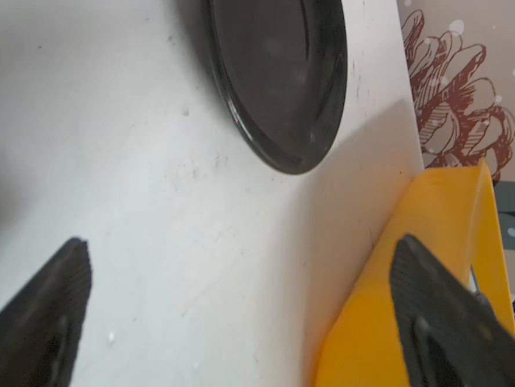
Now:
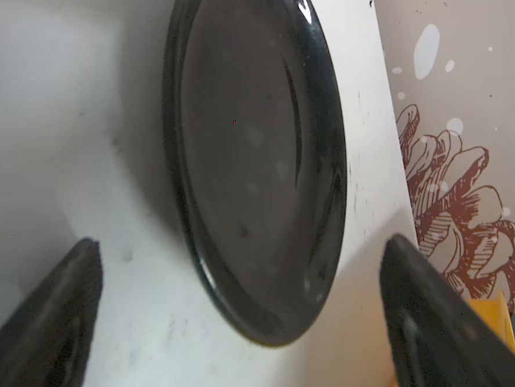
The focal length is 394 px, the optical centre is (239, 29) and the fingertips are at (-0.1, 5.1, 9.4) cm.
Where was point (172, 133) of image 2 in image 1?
[210, 30]
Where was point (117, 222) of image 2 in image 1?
[177, 90]
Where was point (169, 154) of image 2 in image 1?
[208, 44]
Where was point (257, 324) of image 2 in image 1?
[279, 159]
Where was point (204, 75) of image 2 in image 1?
out of view
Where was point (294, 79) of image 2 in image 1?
out of view
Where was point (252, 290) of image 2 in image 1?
[273, 138]
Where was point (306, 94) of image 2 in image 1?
out of view
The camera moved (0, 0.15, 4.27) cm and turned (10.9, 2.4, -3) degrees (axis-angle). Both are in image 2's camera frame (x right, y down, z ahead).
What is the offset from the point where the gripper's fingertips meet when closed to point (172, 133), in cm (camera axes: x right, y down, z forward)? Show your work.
Match in image 1: (210, 30)
Lens distortion: small, but non-square pixels can throw off triangulation
Estimated depth ≈ 11.2 cm
Right of the camera ≈ -1.9 cm
Down from the camera ≈ 2.8 cm
From the fingertips = (right, down, depth) − fingertips = (-1.9, 2.8, 11.2) − (-0.1, 5.1, 9.4) = (-1.8, -2.3, 1.8) cm
Between the fingers? no
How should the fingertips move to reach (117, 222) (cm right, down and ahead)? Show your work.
Match in image 1: (177, 90)
Lens distortion: small, but non-square pixels can throw off triangulation
Estimated depth ≈ 10.9 cm
Right of the camera ≈ -3.4 cm
Down from the camera ≈ 5.0 cm
From the fingertips = (right, down, depth) − fingertips = (-3.4, 5.0, 10.9) − (-0.1, 5.1, 9.4) = (-3.3, -0.1, 1.5) cm
Between the fingers? maybe
